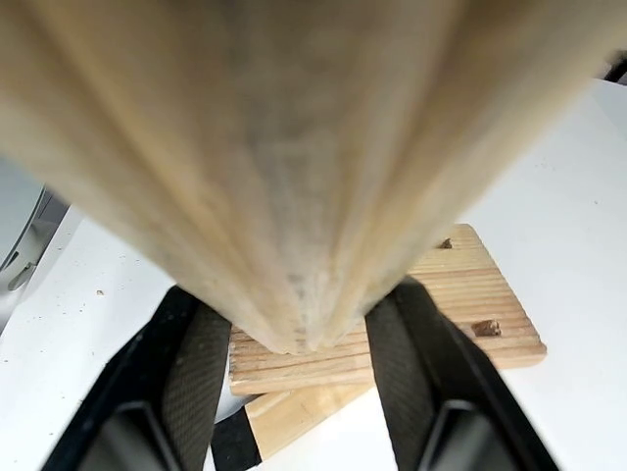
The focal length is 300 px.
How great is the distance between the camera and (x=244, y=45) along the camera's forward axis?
0.039 meters

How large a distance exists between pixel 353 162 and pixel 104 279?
0.276 m

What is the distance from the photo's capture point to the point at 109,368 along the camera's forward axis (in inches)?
2.35

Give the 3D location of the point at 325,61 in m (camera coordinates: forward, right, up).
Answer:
(0.037, 0.002, 0.024)

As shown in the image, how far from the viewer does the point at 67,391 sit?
206 millimetres

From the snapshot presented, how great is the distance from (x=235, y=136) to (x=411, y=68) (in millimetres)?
25

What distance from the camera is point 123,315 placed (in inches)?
9.32

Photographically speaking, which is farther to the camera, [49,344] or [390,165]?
[49,344]

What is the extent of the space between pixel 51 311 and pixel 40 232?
7.6cm

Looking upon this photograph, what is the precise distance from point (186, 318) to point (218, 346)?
0.020 metres

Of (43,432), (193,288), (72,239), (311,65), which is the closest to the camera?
(311,65)

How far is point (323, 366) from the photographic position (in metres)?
0.129

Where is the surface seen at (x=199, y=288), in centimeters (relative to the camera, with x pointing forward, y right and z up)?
(6.3, -2.3, -0.8)

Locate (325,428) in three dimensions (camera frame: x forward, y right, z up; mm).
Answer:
(209, 11, -124)

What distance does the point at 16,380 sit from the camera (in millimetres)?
206

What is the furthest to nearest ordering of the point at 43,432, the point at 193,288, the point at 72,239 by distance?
the point at 72,239, the point at 43,432, the point at 193,288

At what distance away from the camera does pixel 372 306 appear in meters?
0.081

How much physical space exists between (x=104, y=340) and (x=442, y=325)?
250mm

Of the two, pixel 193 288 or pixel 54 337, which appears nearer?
pixel 193 288

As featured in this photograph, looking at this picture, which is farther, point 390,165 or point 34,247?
point 34,247

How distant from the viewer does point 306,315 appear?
2.81 inches

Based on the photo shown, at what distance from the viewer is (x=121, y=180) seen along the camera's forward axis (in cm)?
4.5

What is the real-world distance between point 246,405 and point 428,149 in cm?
16.9
